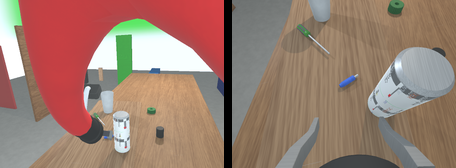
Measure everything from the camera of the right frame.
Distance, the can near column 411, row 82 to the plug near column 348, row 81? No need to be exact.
0.14 m
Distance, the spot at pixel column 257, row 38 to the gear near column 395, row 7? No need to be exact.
1.46 m
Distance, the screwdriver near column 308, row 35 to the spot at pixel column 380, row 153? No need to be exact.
0.30 m
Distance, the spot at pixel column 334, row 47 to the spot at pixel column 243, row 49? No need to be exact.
1.38 m
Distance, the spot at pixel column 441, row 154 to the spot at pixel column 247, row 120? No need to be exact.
0.35 m
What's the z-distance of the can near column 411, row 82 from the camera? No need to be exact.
0.09 m
